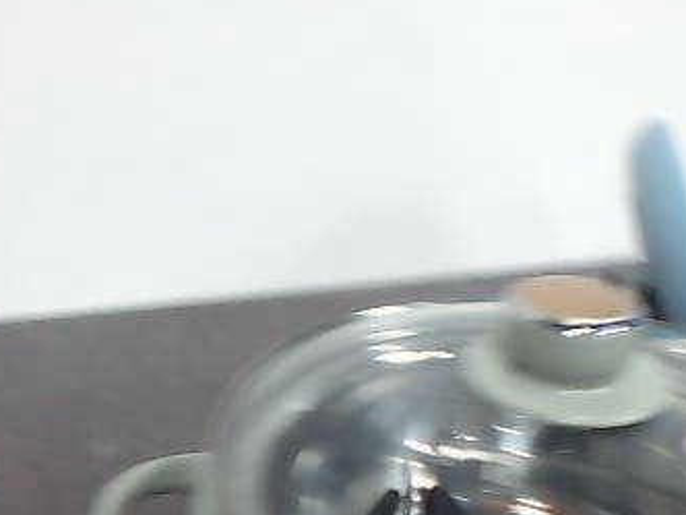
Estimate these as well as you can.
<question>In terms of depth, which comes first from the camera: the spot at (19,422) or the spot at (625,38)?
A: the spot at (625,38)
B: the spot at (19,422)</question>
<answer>B</answer>
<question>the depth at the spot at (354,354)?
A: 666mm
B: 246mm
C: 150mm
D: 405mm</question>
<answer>D</answer>
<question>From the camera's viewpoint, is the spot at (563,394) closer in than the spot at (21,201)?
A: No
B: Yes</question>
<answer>B</answer>
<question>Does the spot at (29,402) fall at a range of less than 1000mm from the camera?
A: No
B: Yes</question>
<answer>B</answer>
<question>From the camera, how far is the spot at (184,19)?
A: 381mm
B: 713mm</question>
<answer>B</answer>
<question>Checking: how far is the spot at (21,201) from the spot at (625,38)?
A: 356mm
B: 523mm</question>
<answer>B</answer>
